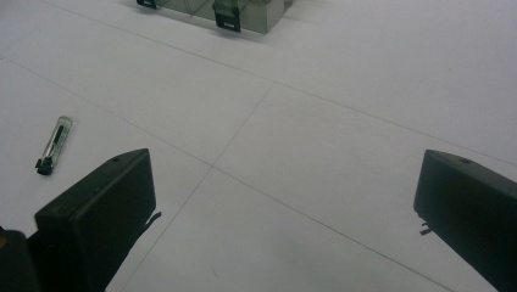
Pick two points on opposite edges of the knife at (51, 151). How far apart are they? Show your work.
Actual span ≈ 5.2 cm
Edges: (41, 173), (69, 117)
Span in the image = √((69 - 41)² + (173 - 117)²) = 63 px
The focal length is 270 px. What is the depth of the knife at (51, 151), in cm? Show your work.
Distance = focal length · actual span / span in the image = 270 · 5.2 / 63 = 22.3 cm
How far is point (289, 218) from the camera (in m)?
0.168
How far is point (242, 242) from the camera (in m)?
0.163
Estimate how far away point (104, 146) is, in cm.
21.3
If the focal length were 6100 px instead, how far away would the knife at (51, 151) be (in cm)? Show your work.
Distance = focal length · actual span / span in the image = 6100 · 5.2 / 63 = 503.5 cm
